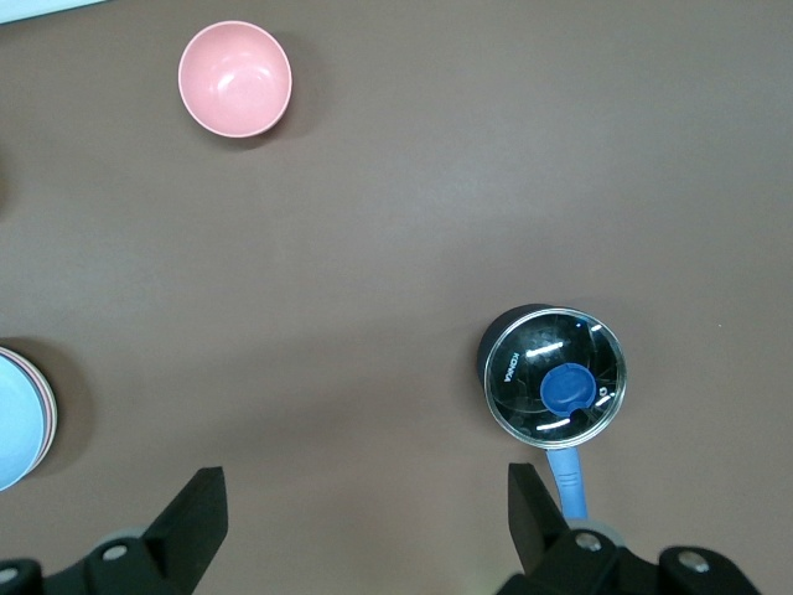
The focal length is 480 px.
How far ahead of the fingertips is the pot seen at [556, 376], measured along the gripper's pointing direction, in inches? 14.3 inches
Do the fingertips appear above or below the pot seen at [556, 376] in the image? below
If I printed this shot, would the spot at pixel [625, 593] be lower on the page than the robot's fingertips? yes
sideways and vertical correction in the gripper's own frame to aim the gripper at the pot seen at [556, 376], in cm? 19.0 centimetres to the right, then 6.9 centimetres down
